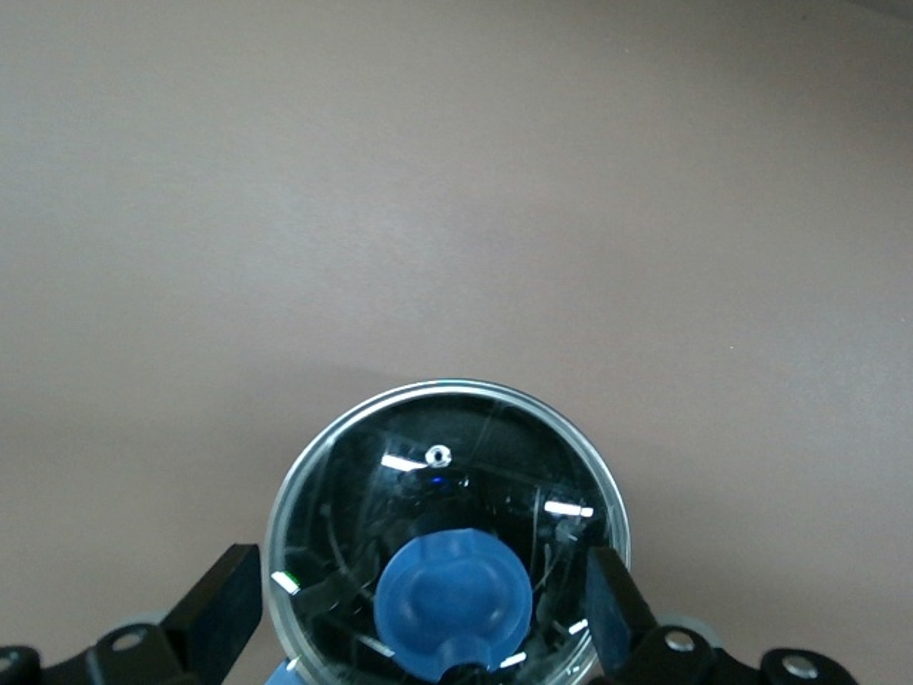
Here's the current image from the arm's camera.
The lid at (451, 560): lateral and vertical shift needed to align the TCP in cm? Leave out the unit. Use signs: + is right and down.
=> [0.7, 2.5]
How far does the hand have to reach forward to get level with the lid at (451, 560) in cm? Leave out the unit.
=> 5.0
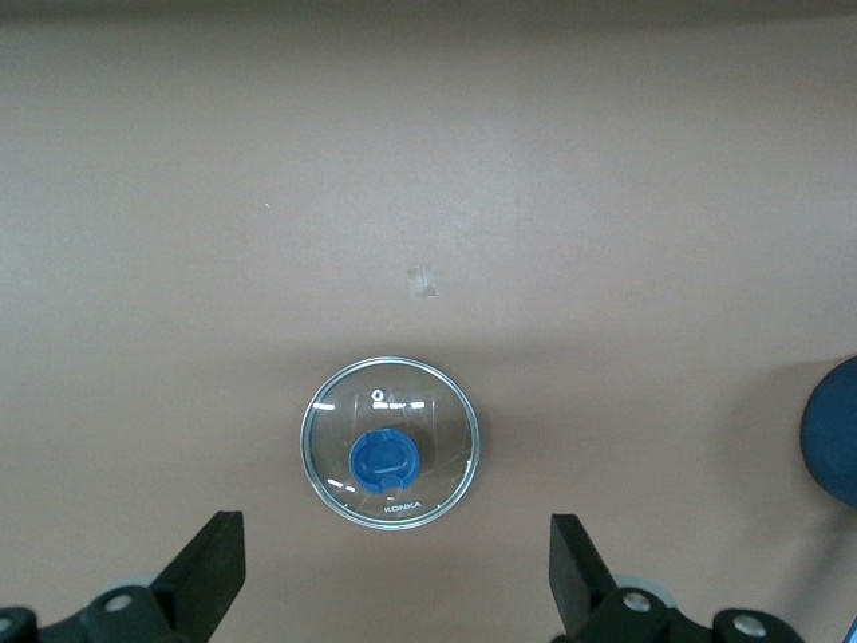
How far does the hand have to reach forward to get level with the blue knob at (384, 456) in cm? Leave out the unit.
=> 28.3
